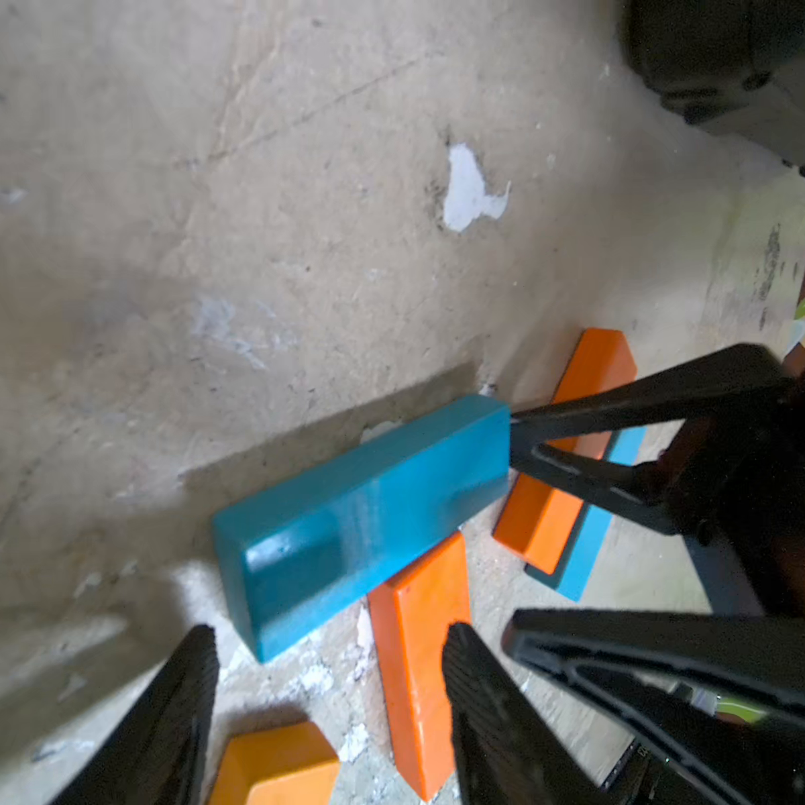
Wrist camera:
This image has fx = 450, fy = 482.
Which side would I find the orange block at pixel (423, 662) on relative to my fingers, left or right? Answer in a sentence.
The orange block at pixel (423, 662) lies to the gripper's right.
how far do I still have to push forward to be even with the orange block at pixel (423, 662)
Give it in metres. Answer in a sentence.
Depth-wise, along the approach, the orange block at pixel (423, 662) lies in front of the fingers by 0.024m.
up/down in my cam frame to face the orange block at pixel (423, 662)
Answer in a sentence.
Judging by the wrist camera, the tool tip reaches alignment with the orange block at pixel (423, 662) by moving down.
